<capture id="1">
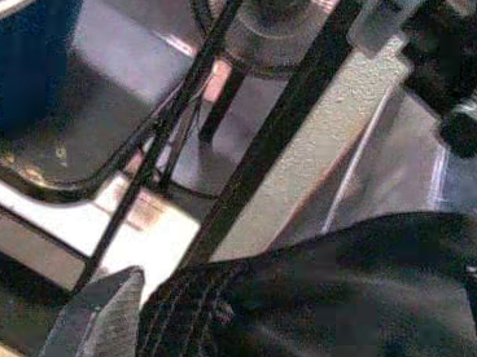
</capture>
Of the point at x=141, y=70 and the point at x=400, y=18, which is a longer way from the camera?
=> The point at x=141, y=70.
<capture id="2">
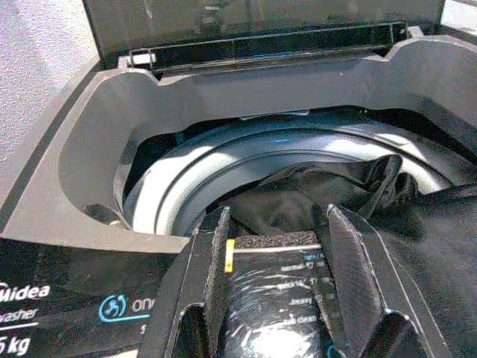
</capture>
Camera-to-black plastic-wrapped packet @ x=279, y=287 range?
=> 129 mm.
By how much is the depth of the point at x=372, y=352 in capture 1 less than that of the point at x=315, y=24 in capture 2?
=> 248 mm.
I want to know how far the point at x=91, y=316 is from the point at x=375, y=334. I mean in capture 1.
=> 74 mm.
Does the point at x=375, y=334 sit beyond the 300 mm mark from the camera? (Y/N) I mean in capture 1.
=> N.
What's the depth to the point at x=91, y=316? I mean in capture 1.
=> 84 mm.
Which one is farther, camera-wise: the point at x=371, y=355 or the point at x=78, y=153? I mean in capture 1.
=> The point at x=78, y=153.
